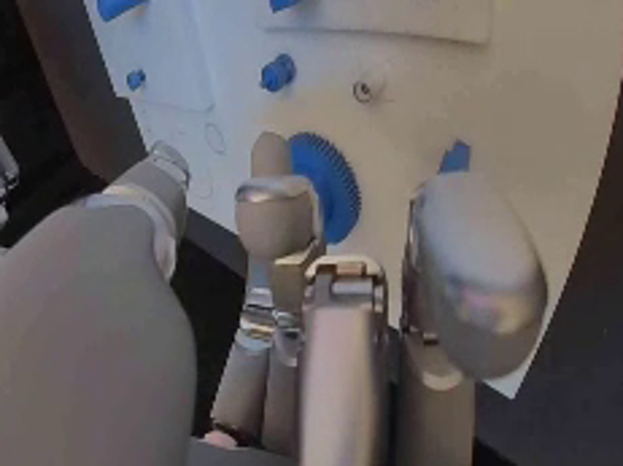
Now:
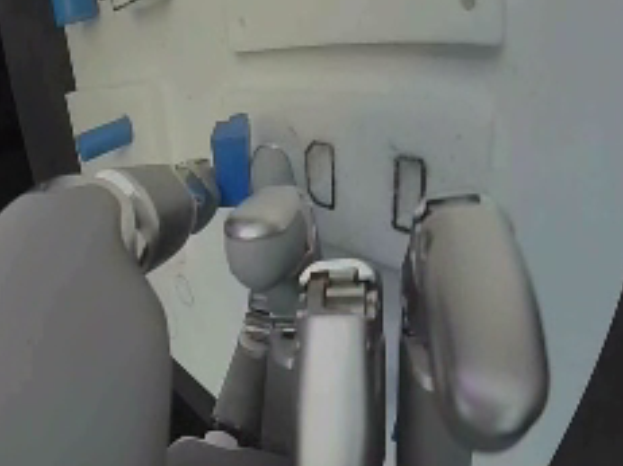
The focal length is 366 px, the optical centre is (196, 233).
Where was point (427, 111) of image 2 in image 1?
out of view
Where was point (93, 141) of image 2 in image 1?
[110, 1]
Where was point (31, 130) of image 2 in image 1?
[43, 34]
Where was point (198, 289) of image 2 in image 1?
[228, 128]
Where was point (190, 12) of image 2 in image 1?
out of view
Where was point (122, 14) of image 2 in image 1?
out of view
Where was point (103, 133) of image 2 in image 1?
out of view
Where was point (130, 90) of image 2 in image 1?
out of view
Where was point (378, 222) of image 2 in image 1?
out of view
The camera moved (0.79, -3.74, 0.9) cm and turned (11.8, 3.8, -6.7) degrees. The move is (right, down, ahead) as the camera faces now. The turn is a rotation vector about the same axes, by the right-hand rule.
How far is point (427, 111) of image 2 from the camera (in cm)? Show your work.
In image 1: out of view, so can't triangulate
Estimated depth: about 10.2 cm
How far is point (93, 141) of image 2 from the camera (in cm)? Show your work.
In image 1: (110, 1)
Lens distortion: too large to triangulate
Estimated depth: about 22.7 cm
